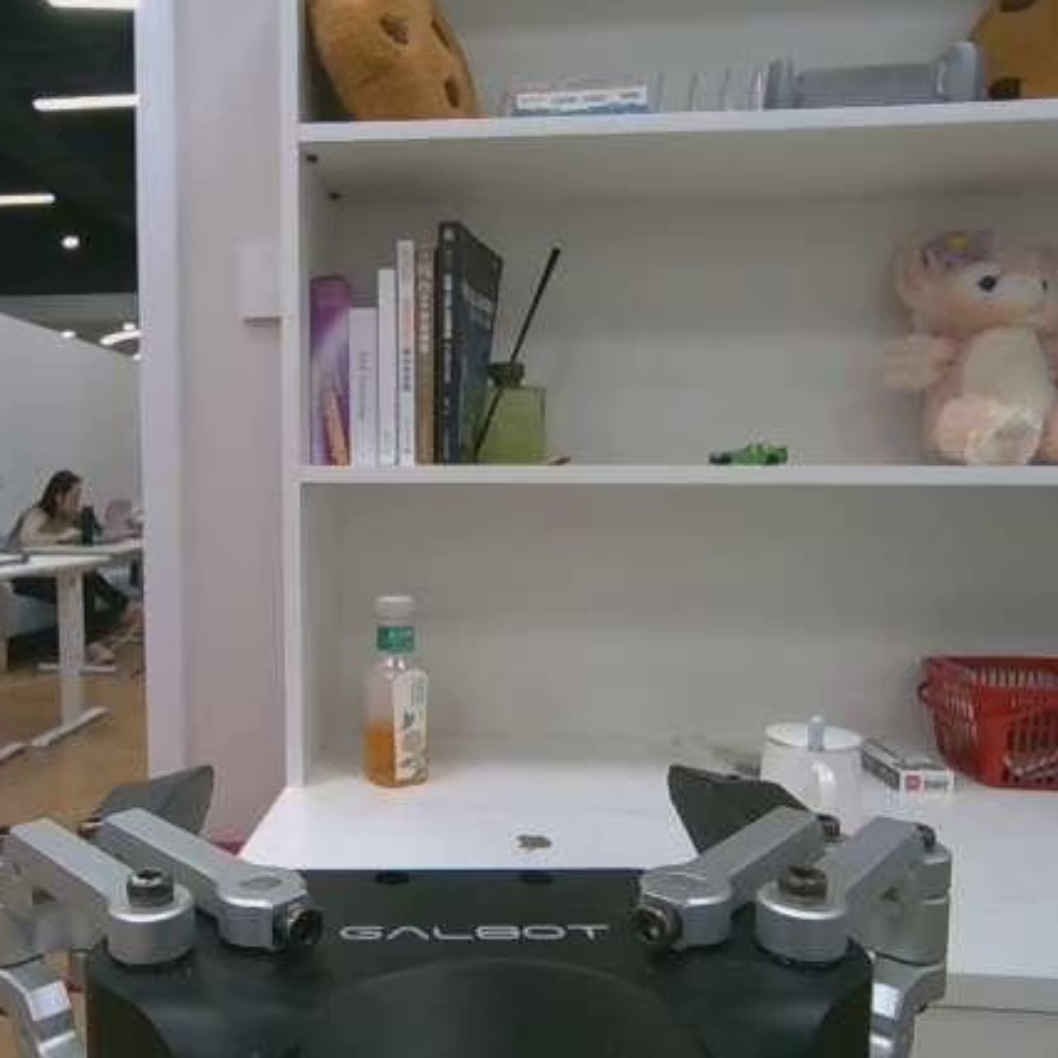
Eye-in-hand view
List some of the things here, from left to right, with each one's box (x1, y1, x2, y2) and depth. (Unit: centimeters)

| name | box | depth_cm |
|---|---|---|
| book | [310, 275, 352, 466] | 105.8 |
| book | [349, 307, 379, 466] | 105.5 |
| orange juice bottle | [364, 595, 429, 788] | 103.8 |
| book | [394, 240, 416, 466] | 103.8 |
| book | [436, 221, 503, 463] | 107.8 |
| small green toy | [709, 441, 788, 466] | 105.4 |
| white mug | [761, 716, 862, 830] | 86.6 |
| small white box | [862, 738, 954, 795] | 103.3 |

